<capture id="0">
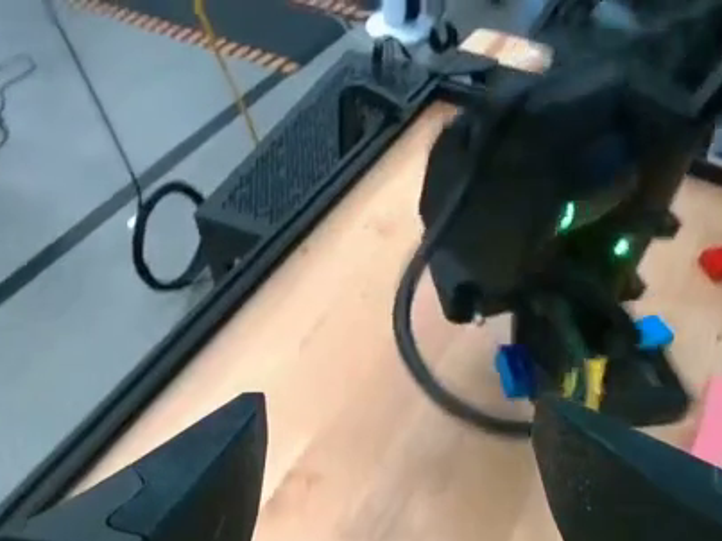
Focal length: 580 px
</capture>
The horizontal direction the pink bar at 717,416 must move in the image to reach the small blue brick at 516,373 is left.
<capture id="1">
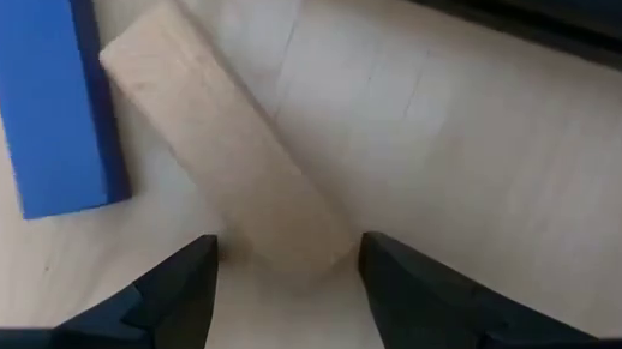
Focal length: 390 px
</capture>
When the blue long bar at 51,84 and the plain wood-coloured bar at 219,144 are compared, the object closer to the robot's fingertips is the plain wood-coloured bar.
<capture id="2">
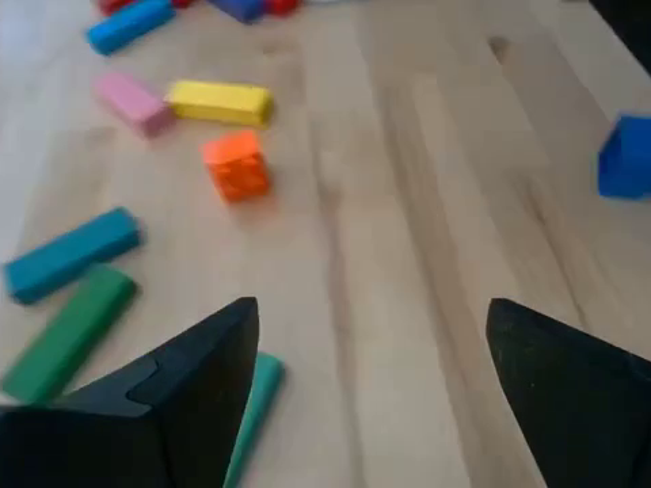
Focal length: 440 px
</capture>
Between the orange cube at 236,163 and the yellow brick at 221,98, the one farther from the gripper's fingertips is the yellow brick.
